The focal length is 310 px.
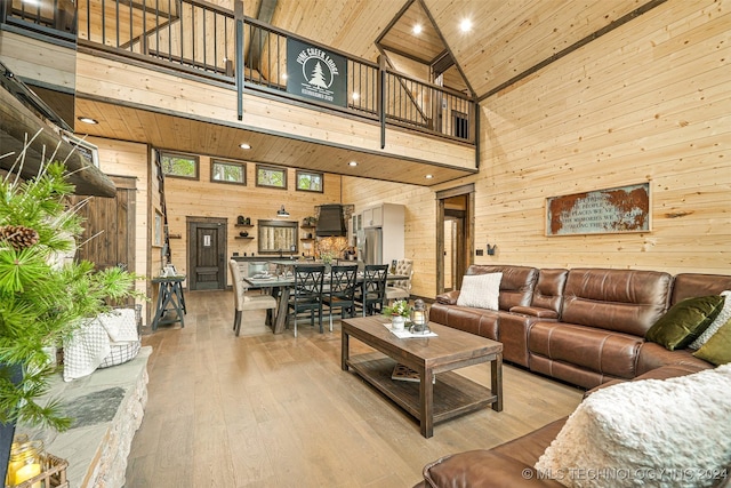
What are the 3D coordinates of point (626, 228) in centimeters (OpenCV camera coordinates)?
(304, -19, 360)

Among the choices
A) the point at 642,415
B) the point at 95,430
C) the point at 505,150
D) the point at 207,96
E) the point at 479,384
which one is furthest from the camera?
the point at 505,150

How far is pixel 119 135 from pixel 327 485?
15.3ft

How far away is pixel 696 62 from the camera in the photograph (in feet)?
10.1

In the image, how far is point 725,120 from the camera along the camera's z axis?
2.91m

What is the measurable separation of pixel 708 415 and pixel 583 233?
3955 millimetres

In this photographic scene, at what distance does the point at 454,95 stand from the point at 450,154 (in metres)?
1.03

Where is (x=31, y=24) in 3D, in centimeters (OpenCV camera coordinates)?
(-157, -103, 145)

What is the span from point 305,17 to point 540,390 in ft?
26.0

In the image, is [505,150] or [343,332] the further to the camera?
[505,150]

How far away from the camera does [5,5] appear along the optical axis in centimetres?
160

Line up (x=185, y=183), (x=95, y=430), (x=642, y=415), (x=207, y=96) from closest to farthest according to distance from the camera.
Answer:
1. (x=642, y=415)
2. (x=95, y=430)
3. (x=207, y=96)
4. (x=185, y=183)

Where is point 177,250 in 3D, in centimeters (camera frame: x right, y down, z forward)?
(-531, 19, 872)

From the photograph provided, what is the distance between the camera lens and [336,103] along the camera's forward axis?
14.2ft

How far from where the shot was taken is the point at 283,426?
7.06 ft

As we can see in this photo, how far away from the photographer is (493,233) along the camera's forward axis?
17.4 feet

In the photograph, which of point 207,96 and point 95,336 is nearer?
point 95,336

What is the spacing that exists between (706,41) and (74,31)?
5.53 m

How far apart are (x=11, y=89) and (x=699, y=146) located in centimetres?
516

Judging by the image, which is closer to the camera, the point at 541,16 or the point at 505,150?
the point at 541,16

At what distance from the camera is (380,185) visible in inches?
348

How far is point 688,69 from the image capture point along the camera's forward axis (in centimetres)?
313

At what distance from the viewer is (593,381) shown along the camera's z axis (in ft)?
8.45
